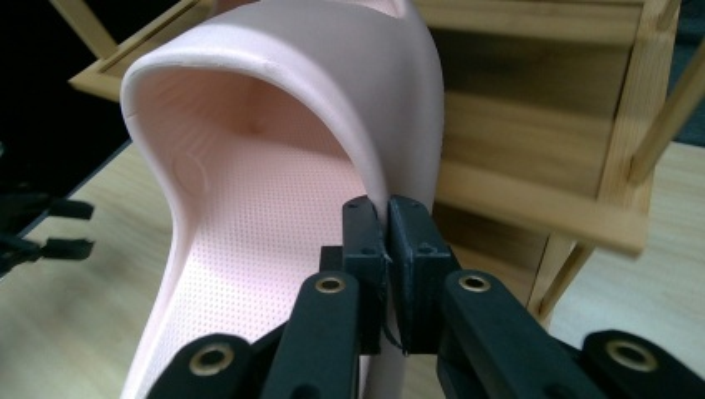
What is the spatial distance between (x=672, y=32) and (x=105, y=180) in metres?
0.677

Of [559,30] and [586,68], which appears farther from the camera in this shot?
[559,30]

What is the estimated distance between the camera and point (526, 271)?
342 millimetres

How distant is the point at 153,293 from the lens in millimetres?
415

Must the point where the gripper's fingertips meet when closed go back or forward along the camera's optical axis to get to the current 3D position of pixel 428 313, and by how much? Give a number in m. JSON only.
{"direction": "back", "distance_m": 0.038}

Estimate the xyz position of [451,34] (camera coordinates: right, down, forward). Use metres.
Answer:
(0.077, -0.129, 0.280)

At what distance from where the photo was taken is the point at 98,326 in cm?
40.3

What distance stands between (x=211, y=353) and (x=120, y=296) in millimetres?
453

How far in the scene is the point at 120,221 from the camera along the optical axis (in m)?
0.495

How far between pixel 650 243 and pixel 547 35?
0.747 ft

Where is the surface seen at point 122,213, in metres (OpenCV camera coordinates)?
(-0.322, 0.020, 0.505)

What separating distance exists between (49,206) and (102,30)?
8.14 inches

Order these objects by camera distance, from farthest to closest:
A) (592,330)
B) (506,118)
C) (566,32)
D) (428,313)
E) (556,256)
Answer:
(556,256) → (592,330) → (566,32) → (506,118) → (428,313)

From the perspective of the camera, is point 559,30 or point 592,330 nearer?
point 559,30

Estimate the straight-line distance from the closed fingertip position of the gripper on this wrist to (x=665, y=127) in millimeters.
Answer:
130

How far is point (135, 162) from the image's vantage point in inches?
22.38

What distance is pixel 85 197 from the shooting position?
542 millimetres

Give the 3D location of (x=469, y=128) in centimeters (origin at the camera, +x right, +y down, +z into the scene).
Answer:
(7.1, -4.2, 21.7)

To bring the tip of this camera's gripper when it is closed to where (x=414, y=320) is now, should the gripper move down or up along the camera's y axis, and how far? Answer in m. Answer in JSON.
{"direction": "down", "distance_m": 0.019}

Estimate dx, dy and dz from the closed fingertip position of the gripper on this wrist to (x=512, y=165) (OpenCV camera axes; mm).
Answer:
(78, -25, 82)

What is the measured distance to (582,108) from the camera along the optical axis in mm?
208

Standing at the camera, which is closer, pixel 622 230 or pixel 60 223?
pixel 622 230

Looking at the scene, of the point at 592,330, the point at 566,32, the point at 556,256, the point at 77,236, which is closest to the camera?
the point at 566,32

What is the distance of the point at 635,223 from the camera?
0.516ft

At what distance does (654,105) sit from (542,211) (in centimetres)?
9.8

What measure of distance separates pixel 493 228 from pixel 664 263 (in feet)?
0.484

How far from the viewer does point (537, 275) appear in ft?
1.102
